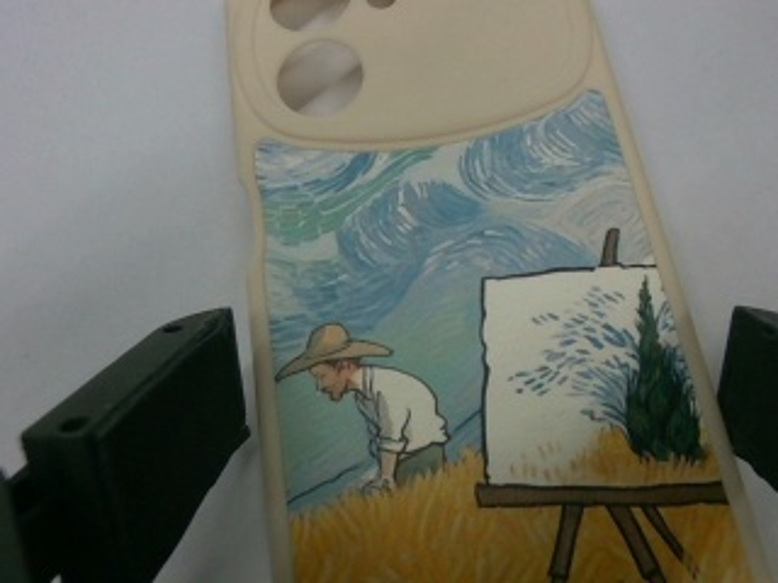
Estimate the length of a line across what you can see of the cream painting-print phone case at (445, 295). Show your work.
Real size ≈ 8.0 cm
Opposite edges: (253, 311), (675, 276)
Size in the image = √((675 - 253)² + (311 - 276)²) = 423 px
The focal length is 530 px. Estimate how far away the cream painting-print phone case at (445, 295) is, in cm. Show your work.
Depth = focal length × real size / size in the image = 530 × 8.0 / 423 = 10.0 cm
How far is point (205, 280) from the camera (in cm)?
11.0
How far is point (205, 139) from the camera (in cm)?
12.0
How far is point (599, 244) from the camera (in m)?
0.101
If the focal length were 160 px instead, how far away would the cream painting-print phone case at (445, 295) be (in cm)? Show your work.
Depth = focal length × real size / size in the image = 160 × 8.0 / 423 = 3.0 cm
